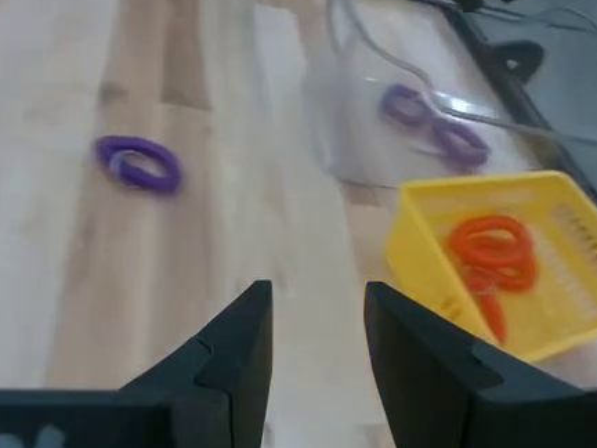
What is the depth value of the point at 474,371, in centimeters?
Approximately 6.5 centimeters.
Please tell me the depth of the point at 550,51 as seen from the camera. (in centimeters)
Its depth is about 50.7 centimeters.
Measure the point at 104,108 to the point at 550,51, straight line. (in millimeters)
Around 473 millimeters.
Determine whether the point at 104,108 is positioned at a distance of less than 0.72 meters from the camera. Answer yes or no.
Yes.
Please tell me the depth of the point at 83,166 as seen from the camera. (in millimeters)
I'd estimate 275 millimeters.
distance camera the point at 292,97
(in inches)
Around 15.2 inches.
